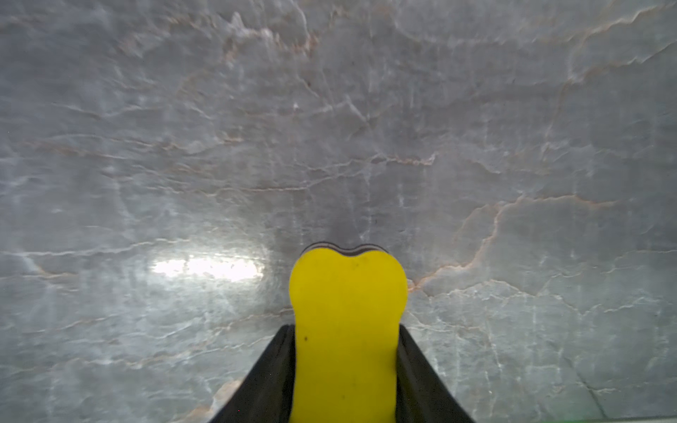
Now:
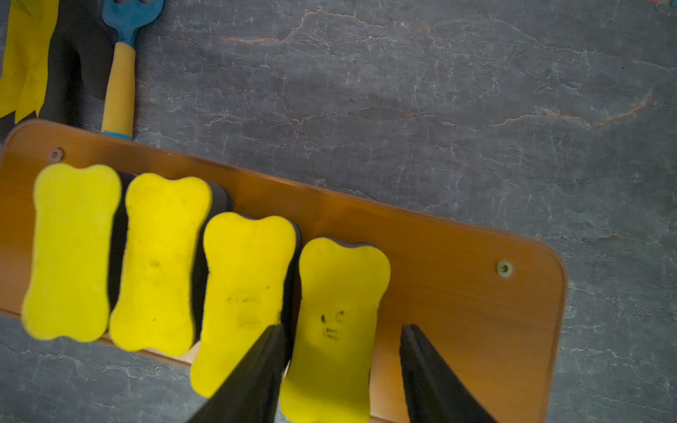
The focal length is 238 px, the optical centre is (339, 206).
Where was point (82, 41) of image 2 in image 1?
out of view
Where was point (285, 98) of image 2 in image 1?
out of view
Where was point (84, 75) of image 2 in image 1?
out of view
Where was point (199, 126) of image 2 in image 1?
out of view
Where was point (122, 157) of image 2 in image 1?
out of view
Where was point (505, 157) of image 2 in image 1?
out of view
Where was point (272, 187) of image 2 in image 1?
out of view
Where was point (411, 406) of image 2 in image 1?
on the gripper
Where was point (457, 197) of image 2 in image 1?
out of view
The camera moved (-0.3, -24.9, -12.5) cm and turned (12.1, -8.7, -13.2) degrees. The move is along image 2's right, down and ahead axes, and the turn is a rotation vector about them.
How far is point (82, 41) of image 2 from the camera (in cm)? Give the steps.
In image 1: out of view, so can't triangulate
Estimated depth ≈ 25.5 cm
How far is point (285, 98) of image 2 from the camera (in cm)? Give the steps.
In image 1: out of view, so can't triangulate
Estimated depth ≈ 27.2 cm
